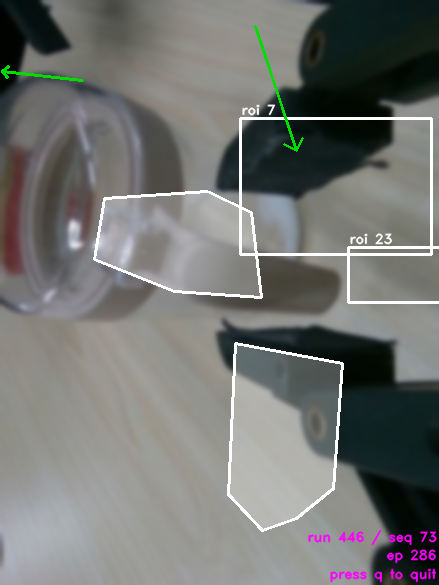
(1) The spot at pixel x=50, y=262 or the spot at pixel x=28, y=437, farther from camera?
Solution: The spot at pixel x=28, y=437.
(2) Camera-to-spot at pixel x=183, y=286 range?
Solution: Approximately 0.104 m.
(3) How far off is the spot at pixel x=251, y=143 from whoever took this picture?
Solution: Approximately 0.085 m.
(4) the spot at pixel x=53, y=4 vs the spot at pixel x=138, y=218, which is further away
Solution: The spot at pixel x=53, y=4.
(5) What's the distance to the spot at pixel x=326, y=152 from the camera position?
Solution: Approximately 0.080 m.
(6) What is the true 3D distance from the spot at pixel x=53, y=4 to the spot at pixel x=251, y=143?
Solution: Approximately 0.402 m.
